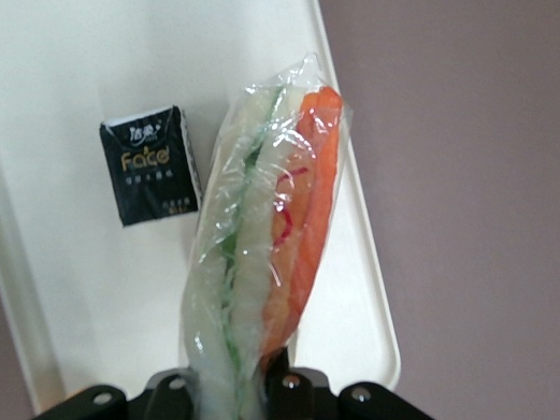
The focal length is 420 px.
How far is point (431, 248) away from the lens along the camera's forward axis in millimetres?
304

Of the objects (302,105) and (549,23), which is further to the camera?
(549,23)

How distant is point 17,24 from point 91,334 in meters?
0.23

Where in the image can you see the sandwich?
[267,248]

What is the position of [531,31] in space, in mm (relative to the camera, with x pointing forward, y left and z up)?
(294, -180, 128)

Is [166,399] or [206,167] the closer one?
[166,399]

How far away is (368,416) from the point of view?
0.10 metres

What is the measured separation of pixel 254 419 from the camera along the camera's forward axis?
0.12m

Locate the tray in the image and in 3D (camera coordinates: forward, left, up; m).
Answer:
(44, 75), at (0.286, 0.166, 0.095)

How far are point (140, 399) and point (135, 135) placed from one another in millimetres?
193

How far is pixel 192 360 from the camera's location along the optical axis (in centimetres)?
12.6

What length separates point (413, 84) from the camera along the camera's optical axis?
0.965 ft

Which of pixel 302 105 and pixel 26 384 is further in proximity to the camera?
pixel 26 384

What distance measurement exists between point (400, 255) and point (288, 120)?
190 mm

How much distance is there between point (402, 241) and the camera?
0.30m

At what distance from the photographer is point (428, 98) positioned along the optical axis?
295mm

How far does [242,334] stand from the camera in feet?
0.42

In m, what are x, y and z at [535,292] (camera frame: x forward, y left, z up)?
(0.309, -0.190, -0.062)

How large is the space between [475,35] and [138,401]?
1.017 feet
